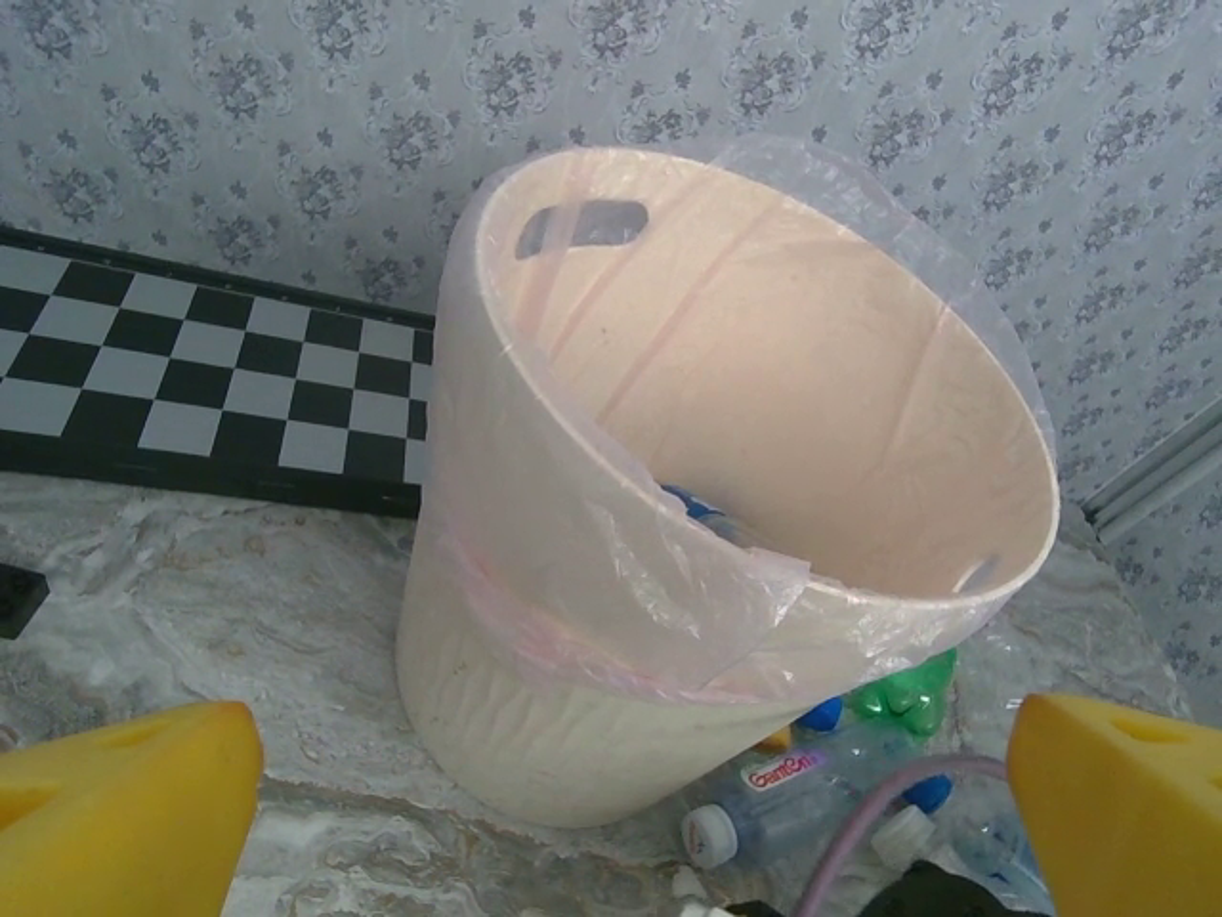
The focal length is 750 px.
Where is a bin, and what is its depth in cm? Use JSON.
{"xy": [573, 612], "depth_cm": 24.0}
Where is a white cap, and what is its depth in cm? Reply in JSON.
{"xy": [711, 835], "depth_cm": 42.7}
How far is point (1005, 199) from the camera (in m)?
0.62
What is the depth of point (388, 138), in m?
0.55
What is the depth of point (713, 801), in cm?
45.3
